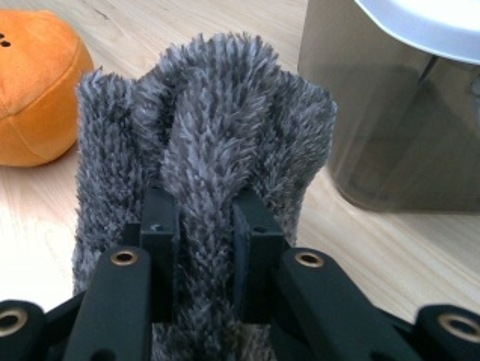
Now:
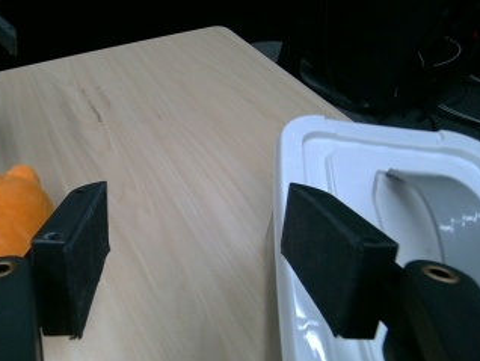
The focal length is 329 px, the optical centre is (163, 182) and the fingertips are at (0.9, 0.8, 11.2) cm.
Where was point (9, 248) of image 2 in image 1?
[48, 42]
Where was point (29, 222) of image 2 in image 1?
[63, 31]
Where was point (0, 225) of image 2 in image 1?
[35, 28]
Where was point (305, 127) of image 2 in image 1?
out of view
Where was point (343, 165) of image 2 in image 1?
out of view
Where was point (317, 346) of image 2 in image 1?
out of view
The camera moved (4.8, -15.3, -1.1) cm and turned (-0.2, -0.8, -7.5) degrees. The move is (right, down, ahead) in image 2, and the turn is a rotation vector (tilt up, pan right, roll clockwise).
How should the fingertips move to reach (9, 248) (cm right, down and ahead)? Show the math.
In image 1: (48, 42)
Lens distortion: small
Corrected for the turn = (48, 42) rotated by (0.2, 0.8, 7.5) degrees = (72, 28)
Parallax in y = 28 − 248 = -220 px
Pixels from centre = 28 − 182 = -154 px
Depth = (focal length × move down − pixels from centre × move ahead) ÷ parallax = (329 × (-15.3) − (-154) × (-1.1)) ÷ (-220) = (-5033.7 − 169.4) ÷ (-220) = -5203.1 ÷ (-220) = 23.7 cm
Right of the camera = (x − centre x) × depth ÷ focal length = (9 − 163) × 23.7 ÷ 329 = -11.1 cm
Down from the camera = (y − centre y) × depth ÷ focal length = (248 − 182) × 23.7 ÷ 329 = 4.8 cm
From the fingertips = (right, down, depth) − fingertips = (-11.1, 4.8, 23.7) − (0.9, 0.8, 11.2) = (-12.0, 4.0, 12.5) cm
Between the fingers? no
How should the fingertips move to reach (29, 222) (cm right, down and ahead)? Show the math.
In image 1: (63, 31)
Lens distortion: small
Corrected for the turn = (63, 31) rotated by (0.2, 0.8, 7.5) degrees = (88, 19)
Parallax in y = 19 − 222 = -203 px
Pixels from centre = 19 − 182 = -163 px
Depth = (focal length × move down − pixels from centre × move ahead) ÷ parallax = (329 × (-15.3) − (-163) × (-1.1)) ÷ (-203) = (-5033.7 − 179.3) ÷ (-203) = -5213 ÷ (-203) = 25.7 cm
Right of the camera ≈ -10.6 cm
Down from the camera ≈ 3.2 cm
From the fingertips = (right, down, depth) − fingertips = (-10.6, 3.2, 25.7) − (0.9, 0.8, 11.2) = (-11.5, 2.4, 14.5) cm
Between the fingers? no
